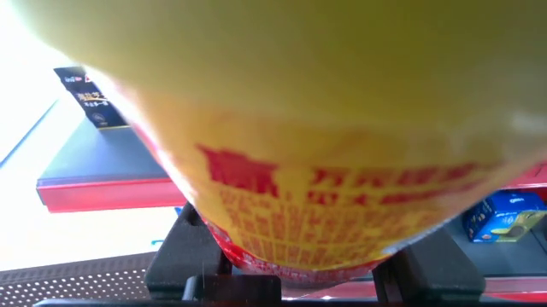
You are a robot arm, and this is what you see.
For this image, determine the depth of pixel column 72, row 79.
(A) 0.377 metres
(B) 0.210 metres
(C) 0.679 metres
A
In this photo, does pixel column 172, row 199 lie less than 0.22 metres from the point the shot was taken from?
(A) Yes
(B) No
B
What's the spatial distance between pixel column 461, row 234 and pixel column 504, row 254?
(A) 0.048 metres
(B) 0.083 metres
B
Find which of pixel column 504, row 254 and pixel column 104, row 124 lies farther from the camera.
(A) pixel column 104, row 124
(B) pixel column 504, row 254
B
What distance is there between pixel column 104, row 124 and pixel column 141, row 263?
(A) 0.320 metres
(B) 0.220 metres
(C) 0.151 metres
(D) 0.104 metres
B
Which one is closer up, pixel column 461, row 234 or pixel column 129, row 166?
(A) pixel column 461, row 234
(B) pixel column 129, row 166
B
